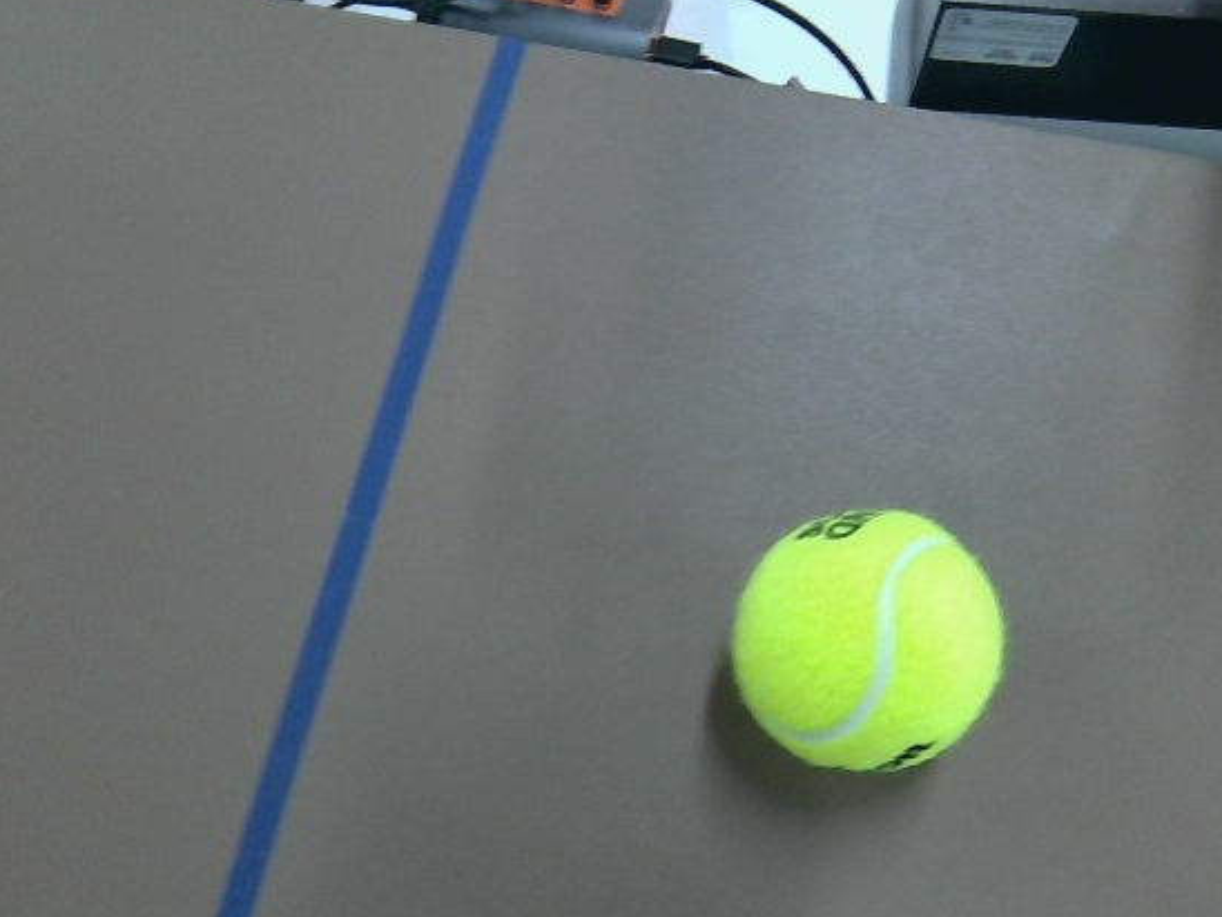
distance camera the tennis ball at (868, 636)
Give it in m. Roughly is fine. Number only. 0.23
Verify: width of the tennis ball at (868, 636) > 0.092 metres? No
